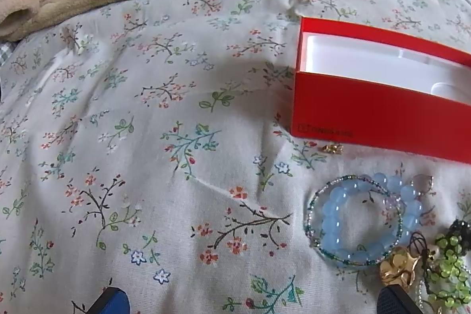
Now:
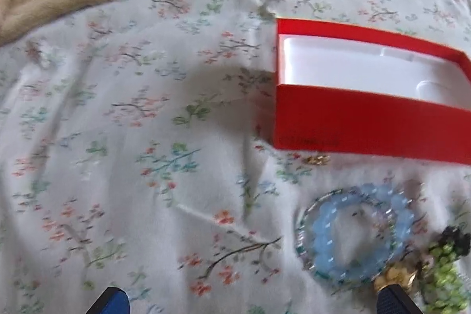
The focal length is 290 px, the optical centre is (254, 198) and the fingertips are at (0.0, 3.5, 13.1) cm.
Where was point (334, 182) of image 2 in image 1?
[346, 169]
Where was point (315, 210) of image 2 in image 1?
[326, 194]
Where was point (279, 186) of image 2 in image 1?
[293, 168]
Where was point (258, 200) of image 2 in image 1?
[271, 179]
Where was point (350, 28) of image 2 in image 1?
[370, 29]
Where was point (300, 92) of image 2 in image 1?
[317, 80]
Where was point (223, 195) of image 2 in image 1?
[239, 173]
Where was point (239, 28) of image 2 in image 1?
[267, 27]
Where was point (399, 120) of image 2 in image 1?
[411, 114]
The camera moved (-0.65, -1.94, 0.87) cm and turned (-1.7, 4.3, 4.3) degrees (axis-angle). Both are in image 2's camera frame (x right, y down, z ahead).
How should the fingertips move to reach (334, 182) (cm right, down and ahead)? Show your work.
Same point in image 1: (346, 169)
Lens distortion: small
Corrected for the turn = (346, 169) rotated by (1.7, -4.3, -4.3) degrees = (320, 155)
Shift in y = 155 - 182 = -27 px
Pixels from centre = 155 - 198 = -43 px
Depth = (focal length × move down - pixels from centre × move ahead) / shift = (290 × (-1.94) - (-43) × 0.87) / (-27) = (-562.6 - (-37.41)) / (-27) = -525.19 / (-27) = 19.5 cm
Right of the camera = (x - centre x) × depth / focal length = (334 - 254) × 19.5 / 290 = 5.4 cm
Down from the camera = (y - centre y) × depth / focal length = (182 - 198) × 19.5 / 290 = -1.1 cm
Offset = (right, down, depth) - fingertips = (5.4, -1.1, 19.5) - (0.0, 3.5, 13.1) = (5.4, -4.6, 6.4) cm
Between the fingers? no
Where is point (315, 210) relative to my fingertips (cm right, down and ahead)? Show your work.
Same point in image 1: (326, 194)
Lens distortion: small
Corrected for the turn = (326, 194) rotated by (1.7, -4.3, -4.3) degrees = (303, 181)
Shift in y = 181 - 210 = -29 px
Pixels from centre = 181 - 198 = -17 px
Depth = (focal length × move down - pixels from centre × move ahead) / shift = (290 × (-1.94) - (-17) × 0.87) / (-29) = (-562.6 - (-14.79)) / (-29) = -547.81 / (-29) = 18.9 cm
Right of the camera = (x - centre x) × depth / focal length = (315 - 254) × 18.9 / 290 = 4.0 cm
Down from the camera = (y - centre y) × depth / focal length = (210 - 198) × 18.9 / 290 = 0.8 cm
Offset = (right, down, depth) - fingertips = (4.0, 0.8, 18.9) - (0.0, 3.5, 13.1) = (4.0, -2.7, 5.8) cm
Between the fingers? no
